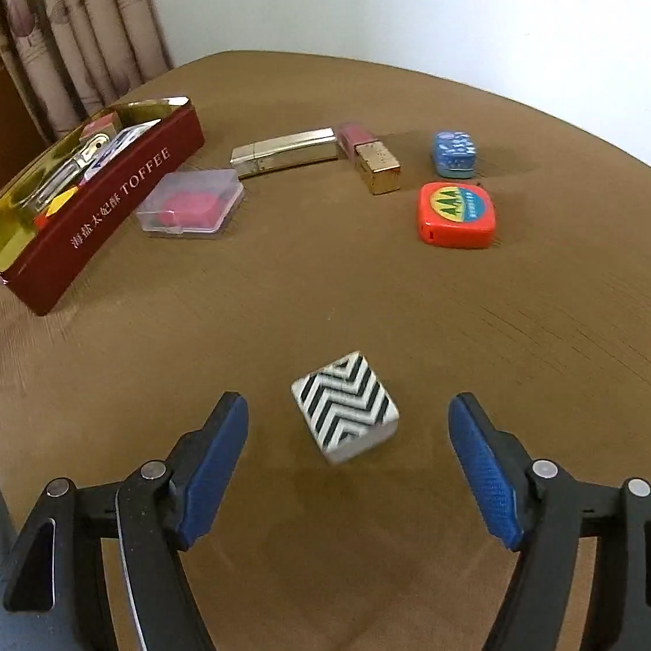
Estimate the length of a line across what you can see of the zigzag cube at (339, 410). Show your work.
Real span ≈ 3.2 cm
Endpoints: (308, 426), (384, 388)
Span in the image = sqrt((384 - 308)^2 + (426 - 388)^2) = 85 px
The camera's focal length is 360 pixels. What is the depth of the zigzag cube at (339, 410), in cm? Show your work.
Depth = focal length * real span / span in the image = 360 * 3.2 / 85 = 13.6 cm
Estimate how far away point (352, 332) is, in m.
0.185
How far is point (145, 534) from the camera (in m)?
0.052
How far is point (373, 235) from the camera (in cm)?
22.3
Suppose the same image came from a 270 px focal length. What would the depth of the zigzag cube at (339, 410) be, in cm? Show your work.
Depth = focal length * real span / span in the image = 270 * 3.2 / 85 = 10.2 cm
